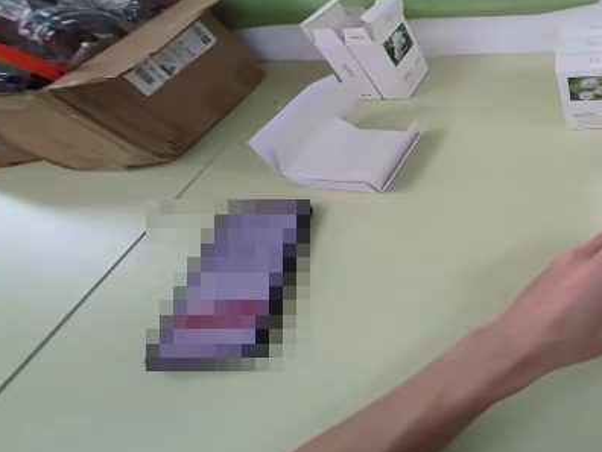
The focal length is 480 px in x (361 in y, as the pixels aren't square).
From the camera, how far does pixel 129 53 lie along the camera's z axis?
526 millimetres

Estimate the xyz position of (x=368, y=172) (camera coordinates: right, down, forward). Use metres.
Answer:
(0.051, -0.062, 0.502)

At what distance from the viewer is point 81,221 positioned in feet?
2.212

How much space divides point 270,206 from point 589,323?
31.8cm

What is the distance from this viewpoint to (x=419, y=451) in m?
0.303

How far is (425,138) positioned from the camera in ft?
1.668

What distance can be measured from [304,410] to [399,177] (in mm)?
231

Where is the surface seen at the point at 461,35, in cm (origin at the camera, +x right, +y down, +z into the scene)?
(17.1, -32.3, 59.6)

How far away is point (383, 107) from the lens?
57.5cm

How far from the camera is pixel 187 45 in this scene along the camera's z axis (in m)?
0.623

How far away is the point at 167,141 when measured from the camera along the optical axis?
62.5cm

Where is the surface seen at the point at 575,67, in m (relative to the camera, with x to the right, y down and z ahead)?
(0.206, -0.170, 0.354)

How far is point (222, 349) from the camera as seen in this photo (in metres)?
0.442

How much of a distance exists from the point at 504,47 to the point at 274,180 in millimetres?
334

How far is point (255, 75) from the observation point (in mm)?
698
